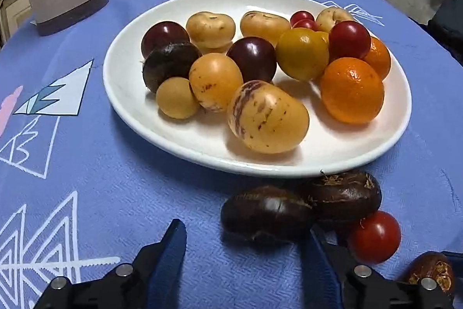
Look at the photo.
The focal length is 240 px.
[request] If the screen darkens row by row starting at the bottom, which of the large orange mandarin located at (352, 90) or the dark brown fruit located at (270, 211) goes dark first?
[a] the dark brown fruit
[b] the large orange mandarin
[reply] [a]
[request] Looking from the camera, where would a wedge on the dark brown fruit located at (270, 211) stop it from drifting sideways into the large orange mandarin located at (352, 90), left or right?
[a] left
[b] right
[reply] [b]
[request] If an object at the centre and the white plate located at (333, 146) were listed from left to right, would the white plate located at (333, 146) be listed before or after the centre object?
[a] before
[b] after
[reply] [b]
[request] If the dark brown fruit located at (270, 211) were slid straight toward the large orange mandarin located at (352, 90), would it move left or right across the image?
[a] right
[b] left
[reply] [a]
